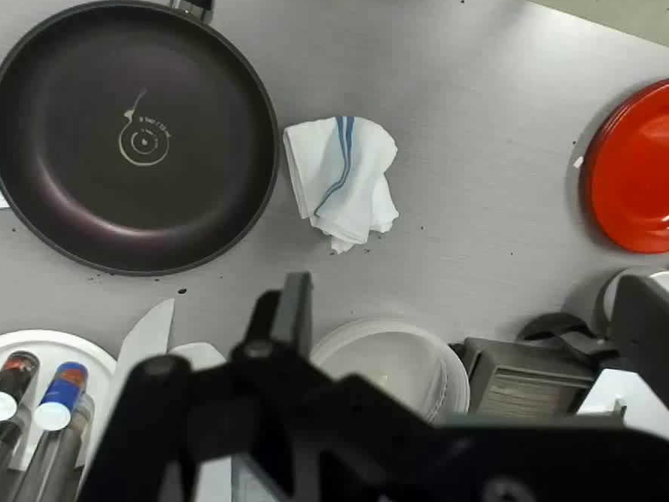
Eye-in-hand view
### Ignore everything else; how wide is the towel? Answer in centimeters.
11.8 centimetres

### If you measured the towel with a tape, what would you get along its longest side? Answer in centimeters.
16.7 centimetres

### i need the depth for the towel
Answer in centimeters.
69.9 centimetres

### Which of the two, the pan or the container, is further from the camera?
The container

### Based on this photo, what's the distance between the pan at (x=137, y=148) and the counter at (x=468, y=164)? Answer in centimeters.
42.6 centimetres

